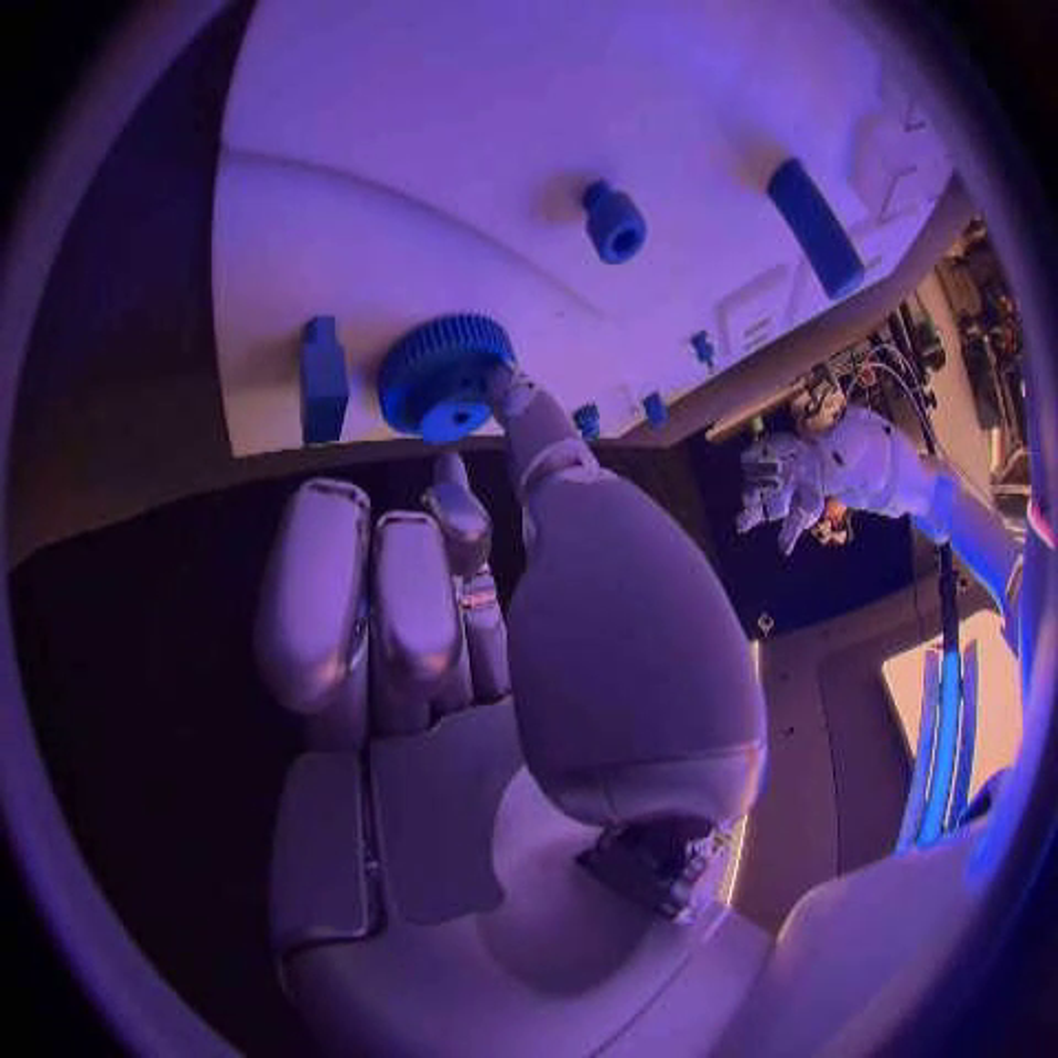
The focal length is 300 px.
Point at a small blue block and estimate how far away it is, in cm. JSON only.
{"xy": [325, 384], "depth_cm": 6.7}
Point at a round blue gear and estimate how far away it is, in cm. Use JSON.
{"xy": [435, 380], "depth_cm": 10.3}
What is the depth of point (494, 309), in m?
0.10
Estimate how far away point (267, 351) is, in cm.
6.7
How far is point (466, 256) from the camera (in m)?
0.07
